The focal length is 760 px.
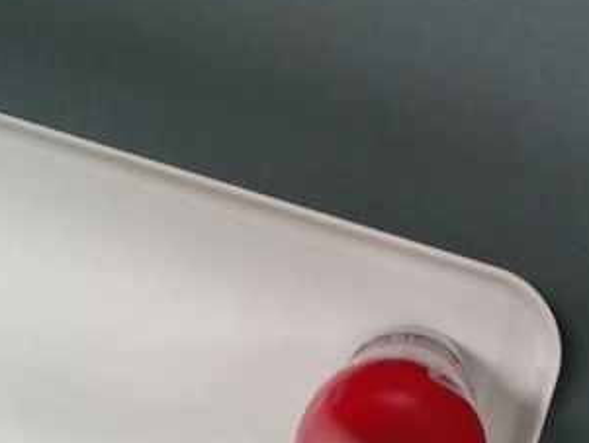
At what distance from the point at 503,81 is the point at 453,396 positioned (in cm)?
16.8

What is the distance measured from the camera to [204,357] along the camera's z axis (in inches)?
12.83

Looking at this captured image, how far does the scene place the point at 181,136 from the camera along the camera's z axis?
34.4cm

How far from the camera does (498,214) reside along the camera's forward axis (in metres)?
0.310

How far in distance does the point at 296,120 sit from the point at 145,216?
7.8 centimetres

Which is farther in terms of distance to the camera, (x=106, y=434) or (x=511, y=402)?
(x=106, y=434)

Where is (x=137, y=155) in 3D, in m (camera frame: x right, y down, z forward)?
(-0.067, -0.028, 0.346)

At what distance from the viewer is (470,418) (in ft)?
0.631

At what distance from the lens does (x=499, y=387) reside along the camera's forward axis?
0.977 feet

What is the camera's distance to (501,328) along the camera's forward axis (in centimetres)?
30.1

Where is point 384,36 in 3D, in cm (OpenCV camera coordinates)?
(4.0, -8.1, 33.1)

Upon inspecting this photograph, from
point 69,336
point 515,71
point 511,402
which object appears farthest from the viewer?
point 69,336

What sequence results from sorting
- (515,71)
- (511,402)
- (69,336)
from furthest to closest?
(69,336)
(515,71)
(511,402)

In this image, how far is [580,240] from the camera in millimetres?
301

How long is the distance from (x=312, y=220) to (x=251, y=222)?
2.6cm

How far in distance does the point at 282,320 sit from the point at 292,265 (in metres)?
0.024

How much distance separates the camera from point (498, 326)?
301 mm

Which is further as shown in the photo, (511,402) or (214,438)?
(214,438)

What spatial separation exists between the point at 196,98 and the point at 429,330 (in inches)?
5.67

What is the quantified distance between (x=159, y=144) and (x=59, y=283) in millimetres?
74

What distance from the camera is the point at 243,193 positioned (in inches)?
13.02

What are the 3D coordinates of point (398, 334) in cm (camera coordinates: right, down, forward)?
(4.1, 4.5, 29.4)

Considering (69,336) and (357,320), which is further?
(69,336)
